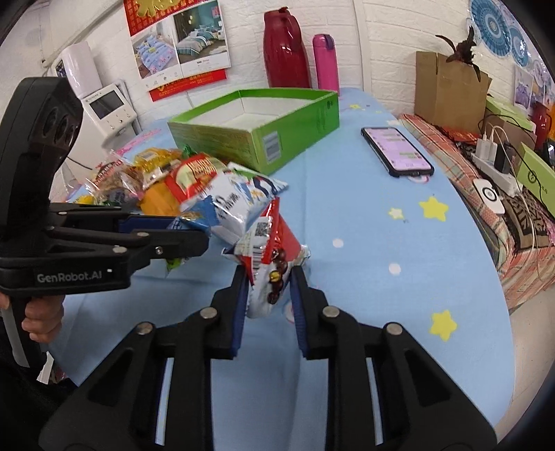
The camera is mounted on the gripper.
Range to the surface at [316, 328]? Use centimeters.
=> 7.1 centimeters
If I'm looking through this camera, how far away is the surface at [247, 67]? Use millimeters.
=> 610 millimeters
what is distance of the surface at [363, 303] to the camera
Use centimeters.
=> 13.8 centimeters
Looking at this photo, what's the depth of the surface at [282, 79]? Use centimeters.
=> 52.7 centimeters
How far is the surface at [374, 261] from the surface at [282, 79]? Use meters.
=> 0.576 meters
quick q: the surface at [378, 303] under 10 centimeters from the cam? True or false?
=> false
